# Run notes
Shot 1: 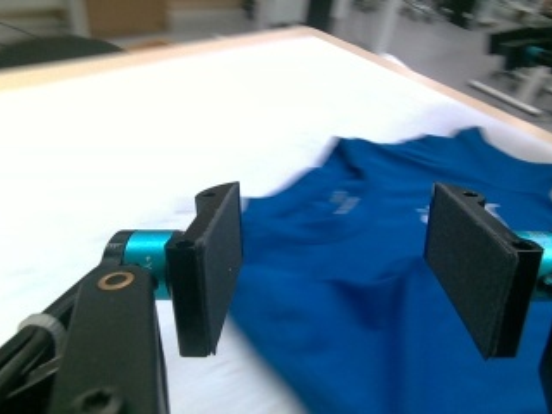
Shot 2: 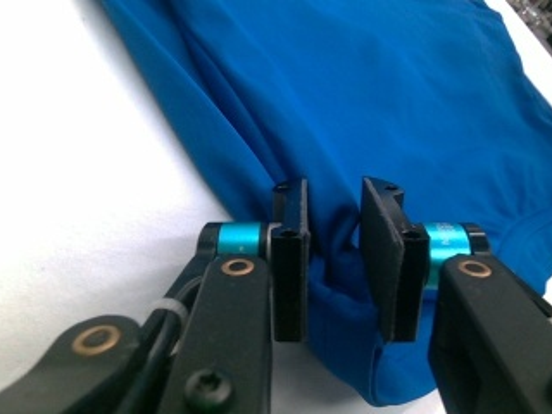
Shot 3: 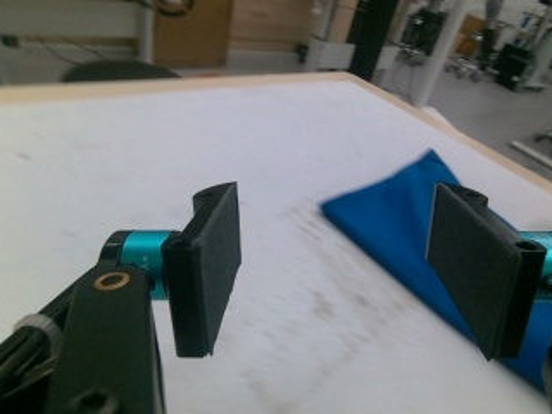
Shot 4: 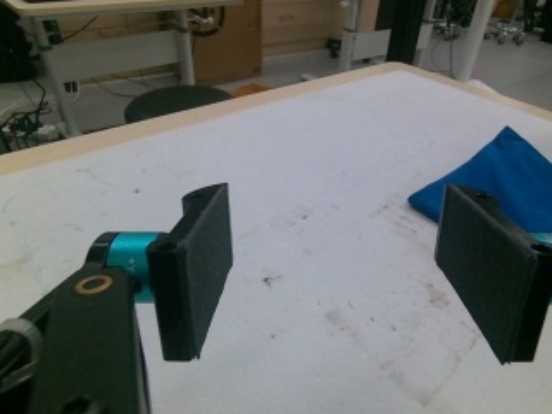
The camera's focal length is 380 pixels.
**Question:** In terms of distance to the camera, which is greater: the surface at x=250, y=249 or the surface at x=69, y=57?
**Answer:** the surface at x=69, y=57

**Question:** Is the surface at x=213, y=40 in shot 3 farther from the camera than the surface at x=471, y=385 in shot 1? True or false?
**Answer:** true

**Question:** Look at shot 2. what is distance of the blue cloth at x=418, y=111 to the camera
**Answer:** about 19.8 cm

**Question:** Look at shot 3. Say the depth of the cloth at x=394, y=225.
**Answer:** about 33.2 cm

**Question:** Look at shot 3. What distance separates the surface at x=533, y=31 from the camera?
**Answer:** about 374.7 cm

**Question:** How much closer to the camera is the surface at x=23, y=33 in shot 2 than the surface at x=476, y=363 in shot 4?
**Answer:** 7.8 cm

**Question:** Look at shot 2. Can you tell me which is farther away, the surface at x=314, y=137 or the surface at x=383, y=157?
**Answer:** the surface at x=383, y=157

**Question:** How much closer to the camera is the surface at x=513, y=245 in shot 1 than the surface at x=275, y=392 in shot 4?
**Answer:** 12.6 cm

